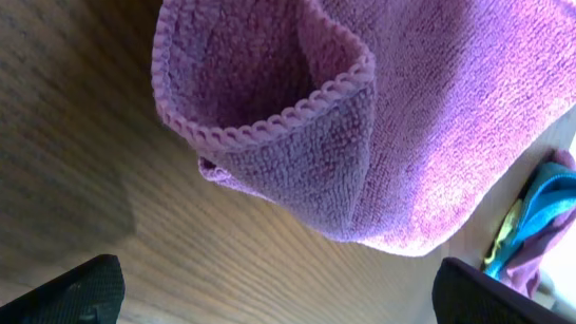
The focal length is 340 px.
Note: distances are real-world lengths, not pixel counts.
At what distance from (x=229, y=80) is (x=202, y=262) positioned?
8.7 centimetres

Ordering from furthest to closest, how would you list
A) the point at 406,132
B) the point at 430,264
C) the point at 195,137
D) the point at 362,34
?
the point at 430,264
the point at 406,132
the point at 362,34
the point at 195,137

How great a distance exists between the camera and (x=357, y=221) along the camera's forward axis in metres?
0.11

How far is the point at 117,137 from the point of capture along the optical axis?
0.09 m

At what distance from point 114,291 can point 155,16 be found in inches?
2.95

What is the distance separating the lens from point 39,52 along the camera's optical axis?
72mm

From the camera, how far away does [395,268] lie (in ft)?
0.99

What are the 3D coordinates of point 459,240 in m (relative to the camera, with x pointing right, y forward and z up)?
(0.194, 0.397, -0.088)

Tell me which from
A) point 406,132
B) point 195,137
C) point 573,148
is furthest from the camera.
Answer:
point 573,148

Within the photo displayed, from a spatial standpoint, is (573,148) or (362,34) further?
(573,148)

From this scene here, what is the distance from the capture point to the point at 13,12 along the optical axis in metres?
0.07

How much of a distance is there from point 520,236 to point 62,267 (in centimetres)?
58.6

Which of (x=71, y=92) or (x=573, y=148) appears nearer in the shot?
(x=71, y=92)

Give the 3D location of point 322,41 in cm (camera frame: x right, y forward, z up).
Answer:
(0.7, 7.0, 2.5)

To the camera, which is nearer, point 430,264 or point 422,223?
point 422,223

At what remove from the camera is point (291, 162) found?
0.236 ft

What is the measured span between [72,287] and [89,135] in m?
0.04

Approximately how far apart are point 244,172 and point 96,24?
0.05 meters

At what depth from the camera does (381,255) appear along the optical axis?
0.27m

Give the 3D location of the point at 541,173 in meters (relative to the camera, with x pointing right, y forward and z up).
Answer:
(0.352, 0.487, -0.016)

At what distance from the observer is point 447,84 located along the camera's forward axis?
0.383 feet

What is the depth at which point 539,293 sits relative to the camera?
116.4cm

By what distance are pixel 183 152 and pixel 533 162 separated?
1.650 ft
